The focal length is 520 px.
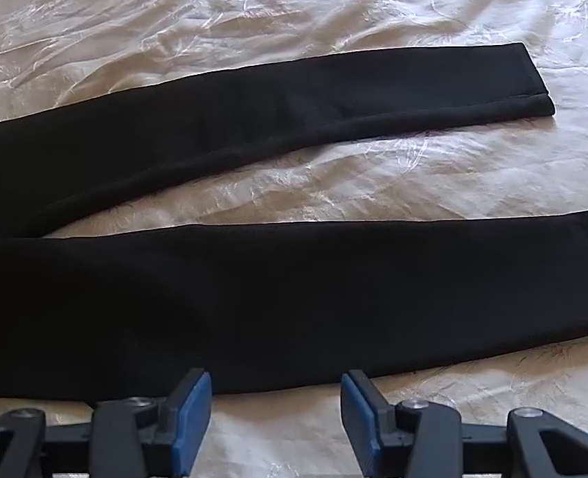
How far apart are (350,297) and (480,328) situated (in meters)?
0.092

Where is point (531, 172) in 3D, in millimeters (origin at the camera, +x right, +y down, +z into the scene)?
(199, -56, 399)

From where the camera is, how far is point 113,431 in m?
0.079

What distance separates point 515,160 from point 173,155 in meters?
0.297

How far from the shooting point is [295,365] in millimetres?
335

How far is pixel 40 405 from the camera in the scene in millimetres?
343

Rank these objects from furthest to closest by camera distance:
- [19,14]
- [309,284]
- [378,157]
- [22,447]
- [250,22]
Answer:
[19,14] → [250,22] → [378,157] → [309,284] → [22,447]

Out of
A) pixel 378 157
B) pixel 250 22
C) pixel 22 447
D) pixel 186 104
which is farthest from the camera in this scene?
pixel 250 22

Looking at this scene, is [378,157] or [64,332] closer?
[64,332]

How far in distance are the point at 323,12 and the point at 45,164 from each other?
333 mm

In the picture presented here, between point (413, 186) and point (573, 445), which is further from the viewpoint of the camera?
point (413, 186)

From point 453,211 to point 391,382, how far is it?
0.144 metres

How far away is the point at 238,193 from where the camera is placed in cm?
41.8

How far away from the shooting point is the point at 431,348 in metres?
0.325

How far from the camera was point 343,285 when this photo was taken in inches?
14.16

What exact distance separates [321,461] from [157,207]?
0.245 metres

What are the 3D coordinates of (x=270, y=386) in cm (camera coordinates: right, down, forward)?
(-1.5, 9.7, 33.1)

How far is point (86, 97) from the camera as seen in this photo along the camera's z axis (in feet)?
1.671

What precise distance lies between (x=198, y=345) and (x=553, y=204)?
0.294 m

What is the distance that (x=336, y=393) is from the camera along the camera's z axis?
1.067 feet

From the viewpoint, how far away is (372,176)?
1.328ft

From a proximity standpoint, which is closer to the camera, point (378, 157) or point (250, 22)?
point (378, 157)

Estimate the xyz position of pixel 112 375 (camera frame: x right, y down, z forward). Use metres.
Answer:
(-0.130, 0.098, 0.348)
